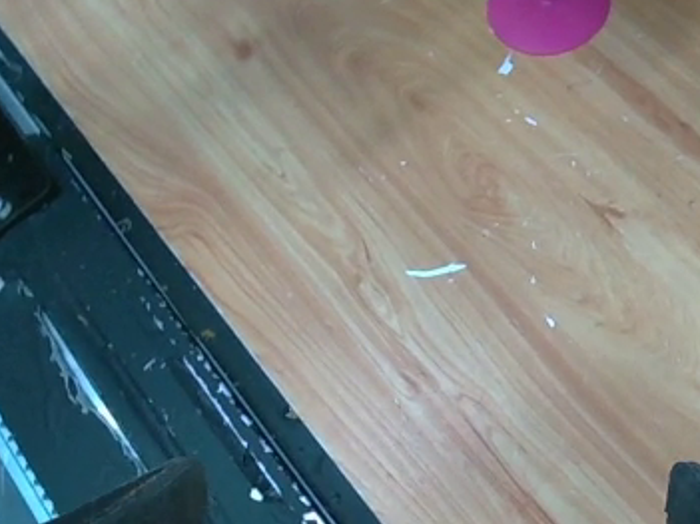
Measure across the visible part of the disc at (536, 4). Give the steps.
Real size ≈ 7.6 cm
Edges: (487, 4), (611, 4)
Size in pixels = 611 − 487 = 124 px
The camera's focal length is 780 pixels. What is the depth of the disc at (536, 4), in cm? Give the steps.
Distance from the camera = focal length × real size ÷ size in pixels = 780 × 7.6 ÷ 124 = 47.8 cm
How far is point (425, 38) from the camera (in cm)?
48.2
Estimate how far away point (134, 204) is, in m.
0.485
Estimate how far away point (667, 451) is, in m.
0.393
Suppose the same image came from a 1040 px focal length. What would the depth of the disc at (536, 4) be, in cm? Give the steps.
Distance from the camera = focal length × real size ÷ size in pixels = 1040 × 7.6 ÷ 124 = 63.7 cm
